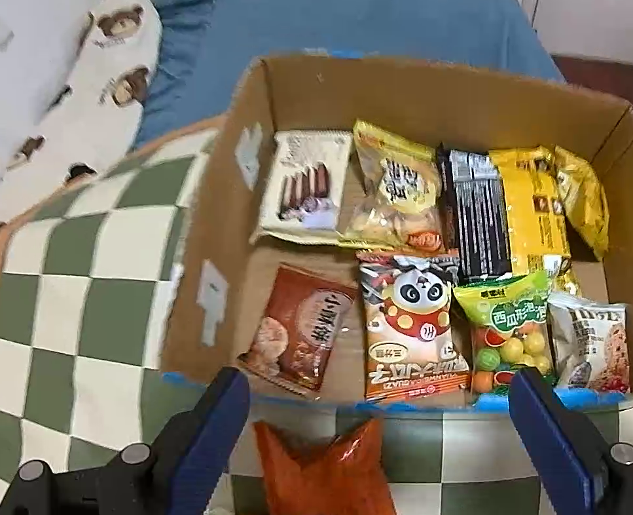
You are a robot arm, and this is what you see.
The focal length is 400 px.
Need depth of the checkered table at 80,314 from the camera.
~12.3 in
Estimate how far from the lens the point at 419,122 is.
~12.4 in
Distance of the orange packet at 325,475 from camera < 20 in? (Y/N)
Y
